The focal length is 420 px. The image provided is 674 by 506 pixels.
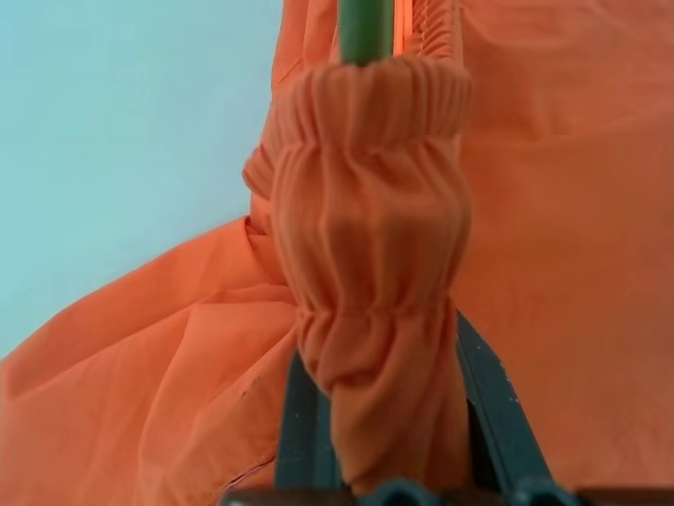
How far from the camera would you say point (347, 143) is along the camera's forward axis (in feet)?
0.213

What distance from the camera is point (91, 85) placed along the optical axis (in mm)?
261

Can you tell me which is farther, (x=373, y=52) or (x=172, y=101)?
(x=172, y=101)

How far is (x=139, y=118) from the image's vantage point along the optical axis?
24.8 cm

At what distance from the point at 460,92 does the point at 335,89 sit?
0.021 meters

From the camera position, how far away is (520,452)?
60 millimetres

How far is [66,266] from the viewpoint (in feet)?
0.749

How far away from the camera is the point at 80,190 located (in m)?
0.242

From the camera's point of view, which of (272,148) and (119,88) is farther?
(119,88)

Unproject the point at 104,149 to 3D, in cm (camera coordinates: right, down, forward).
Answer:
(-13.9, -6.2, 24.7)

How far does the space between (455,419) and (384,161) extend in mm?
42

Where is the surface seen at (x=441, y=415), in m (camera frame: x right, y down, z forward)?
(0.016, 0.026, 0.065)

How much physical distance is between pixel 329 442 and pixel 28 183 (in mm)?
272

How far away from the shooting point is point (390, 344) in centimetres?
6.4

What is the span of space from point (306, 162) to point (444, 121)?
0.076 feet

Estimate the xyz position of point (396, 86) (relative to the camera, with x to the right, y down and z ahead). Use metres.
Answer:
(0.009, -0.025, 0.063)

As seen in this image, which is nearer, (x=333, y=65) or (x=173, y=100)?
(x=333, y=65)

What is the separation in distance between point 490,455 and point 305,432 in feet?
0.091

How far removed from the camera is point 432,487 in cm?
6.4

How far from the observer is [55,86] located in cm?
26.5
